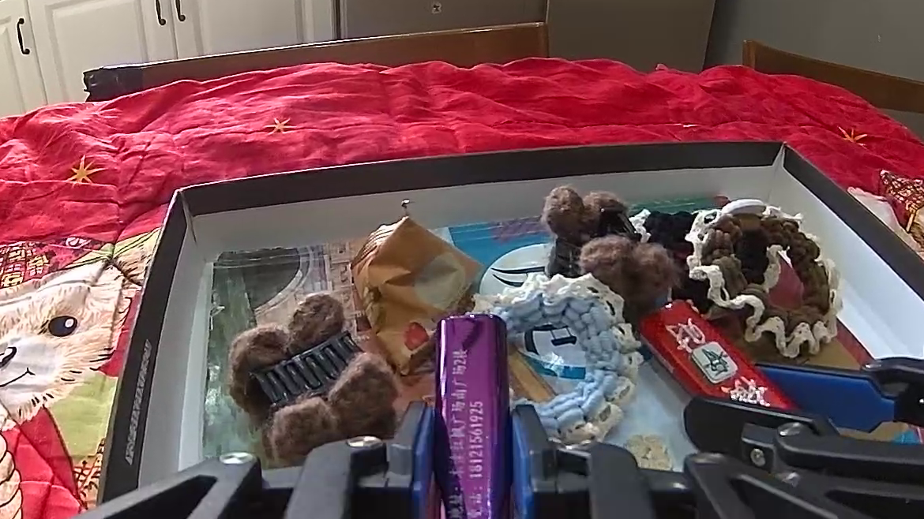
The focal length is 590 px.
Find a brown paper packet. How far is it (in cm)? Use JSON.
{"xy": [415, 279], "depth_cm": 19.4}
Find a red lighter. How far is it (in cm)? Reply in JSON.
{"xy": [701, 354], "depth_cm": 19.0}
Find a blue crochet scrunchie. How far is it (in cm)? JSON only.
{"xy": [572, 343], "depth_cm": 19.0}
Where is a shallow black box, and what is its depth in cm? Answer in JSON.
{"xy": [145, 343], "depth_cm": 17.0}
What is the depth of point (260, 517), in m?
0.086
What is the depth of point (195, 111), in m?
0.373
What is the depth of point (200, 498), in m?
0.082
